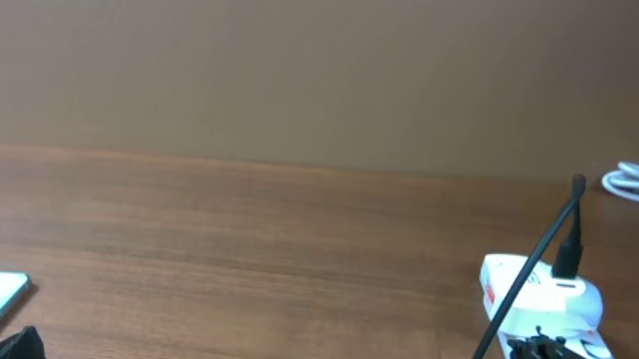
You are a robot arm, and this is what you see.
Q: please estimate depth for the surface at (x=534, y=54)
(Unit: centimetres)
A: about 56.8 centimetres
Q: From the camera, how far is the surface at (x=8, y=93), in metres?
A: about 0.626 metres
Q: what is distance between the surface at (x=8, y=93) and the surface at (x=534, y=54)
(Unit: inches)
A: about 25.9 inches
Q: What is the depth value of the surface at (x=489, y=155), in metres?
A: about 0.624 metres
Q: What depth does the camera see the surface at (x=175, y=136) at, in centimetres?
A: about 63.7 centimetres
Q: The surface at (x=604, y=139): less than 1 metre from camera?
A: yep
